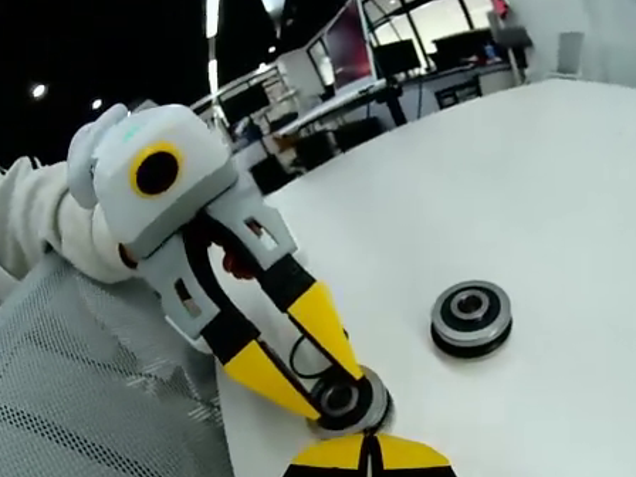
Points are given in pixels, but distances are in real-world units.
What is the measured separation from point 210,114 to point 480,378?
538.3 centimetres

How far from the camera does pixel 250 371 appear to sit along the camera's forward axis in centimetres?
12.9

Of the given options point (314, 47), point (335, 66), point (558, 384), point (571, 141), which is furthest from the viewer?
point (314, 47)

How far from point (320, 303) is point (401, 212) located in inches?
6.94

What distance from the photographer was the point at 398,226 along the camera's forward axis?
26.7 cm

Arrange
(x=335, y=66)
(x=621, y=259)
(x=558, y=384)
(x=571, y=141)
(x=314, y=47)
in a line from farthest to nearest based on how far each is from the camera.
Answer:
1. (x=314, y=47)
2. (x=335, y=66)
3. (x=571, y=141)
4. (x=621, y=259)
5. (x=558, y=384)

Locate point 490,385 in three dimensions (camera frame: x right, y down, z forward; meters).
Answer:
(0.079, 0.068, 0.111)

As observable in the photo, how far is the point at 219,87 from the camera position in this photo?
4504mm

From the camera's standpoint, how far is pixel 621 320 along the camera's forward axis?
0.297 feet

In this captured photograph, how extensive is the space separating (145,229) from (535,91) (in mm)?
792

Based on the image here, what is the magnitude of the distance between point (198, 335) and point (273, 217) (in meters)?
0.075

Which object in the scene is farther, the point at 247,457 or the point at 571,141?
the point at 571,141

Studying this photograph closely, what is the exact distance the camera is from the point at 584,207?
167 millimetres

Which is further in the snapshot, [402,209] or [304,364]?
[402,209]

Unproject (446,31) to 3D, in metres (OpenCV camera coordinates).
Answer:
(1.353, -2.559, 2.749)

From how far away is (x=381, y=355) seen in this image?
160mm

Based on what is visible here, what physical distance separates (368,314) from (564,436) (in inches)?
5.58

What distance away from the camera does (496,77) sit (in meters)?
1.679

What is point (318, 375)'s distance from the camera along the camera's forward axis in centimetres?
17.0

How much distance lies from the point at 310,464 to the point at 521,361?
0.109m

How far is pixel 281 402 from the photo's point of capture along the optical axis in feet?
0.406

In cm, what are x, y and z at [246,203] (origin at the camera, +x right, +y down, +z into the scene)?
(-4.2, -2.1, 17.2)
